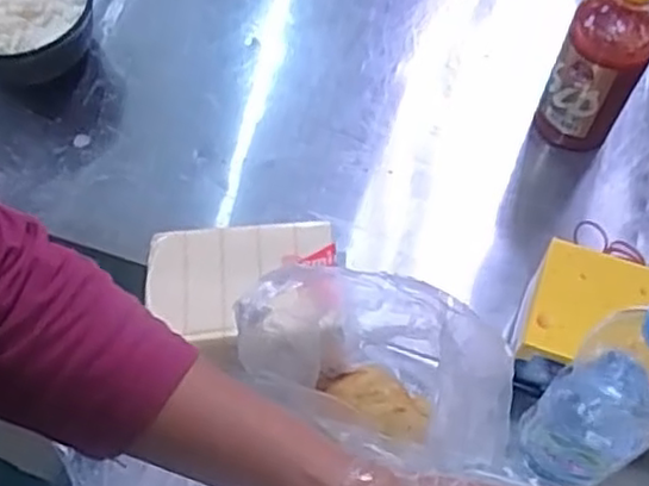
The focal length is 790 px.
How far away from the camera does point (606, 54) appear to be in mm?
622

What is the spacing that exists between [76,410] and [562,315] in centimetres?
33.6

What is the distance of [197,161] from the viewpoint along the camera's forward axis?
0.71 metres

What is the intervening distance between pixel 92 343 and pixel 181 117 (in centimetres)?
38.4

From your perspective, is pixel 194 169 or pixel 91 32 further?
pixel 91 32

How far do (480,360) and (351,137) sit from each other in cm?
28.8

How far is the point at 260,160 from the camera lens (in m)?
0.72

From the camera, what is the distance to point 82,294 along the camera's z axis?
0.40 m

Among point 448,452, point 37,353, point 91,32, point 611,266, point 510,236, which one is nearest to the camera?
point 37,353

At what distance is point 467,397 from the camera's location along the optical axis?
48.1cm

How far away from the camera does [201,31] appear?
780 millimetres

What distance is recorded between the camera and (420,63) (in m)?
0.77

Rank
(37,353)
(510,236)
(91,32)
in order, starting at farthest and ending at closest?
(91,32) → (510,236) → (37,353)

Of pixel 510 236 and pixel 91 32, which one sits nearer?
pixel 510 236

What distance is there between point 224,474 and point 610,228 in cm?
42.3

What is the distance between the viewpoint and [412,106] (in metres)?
0.74

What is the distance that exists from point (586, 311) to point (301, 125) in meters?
0.31

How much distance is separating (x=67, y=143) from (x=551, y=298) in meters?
0.44

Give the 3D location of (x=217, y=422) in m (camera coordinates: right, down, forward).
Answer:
(-0.054, 0.090, 0.396)

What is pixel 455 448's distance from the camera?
1.595 ft

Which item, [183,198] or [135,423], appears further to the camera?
[183,198]

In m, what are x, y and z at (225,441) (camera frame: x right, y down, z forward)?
(-0.049, 0.099, 0.395)

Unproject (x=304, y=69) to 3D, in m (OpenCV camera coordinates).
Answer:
(-0.020, -0.167, 0.759)
